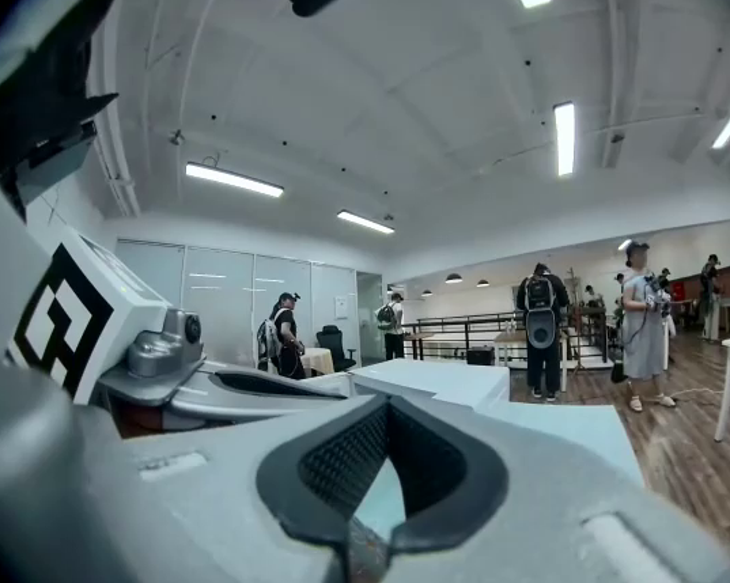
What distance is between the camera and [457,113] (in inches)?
77.47

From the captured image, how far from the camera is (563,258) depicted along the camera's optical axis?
3.032 metres

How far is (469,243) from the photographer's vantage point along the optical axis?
12.122 ft

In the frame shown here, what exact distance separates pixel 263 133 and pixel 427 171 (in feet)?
8.600

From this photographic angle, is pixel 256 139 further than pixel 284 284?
No

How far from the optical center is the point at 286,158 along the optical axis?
2702 millimetres

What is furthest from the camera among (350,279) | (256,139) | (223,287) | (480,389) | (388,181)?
(350,279)

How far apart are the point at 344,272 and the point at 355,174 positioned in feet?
6.340

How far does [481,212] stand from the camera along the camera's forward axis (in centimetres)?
346.8

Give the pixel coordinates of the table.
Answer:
(552,428)

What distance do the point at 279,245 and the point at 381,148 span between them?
7.569ft

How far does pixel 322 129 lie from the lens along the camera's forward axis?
91.20 inches

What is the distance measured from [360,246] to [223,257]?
2825mm

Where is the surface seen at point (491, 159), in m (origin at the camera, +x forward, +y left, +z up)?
(2.672, -2.042, 2.223)

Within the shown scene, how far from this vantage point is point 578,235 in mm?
2244

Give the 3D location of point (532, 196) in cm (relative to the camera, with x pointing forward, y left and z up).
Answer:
(275.5, -293.2, 173.2)

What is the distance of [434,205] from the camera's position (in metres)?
4.185

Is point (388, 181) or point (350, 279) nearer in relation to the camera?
point (388, 181)
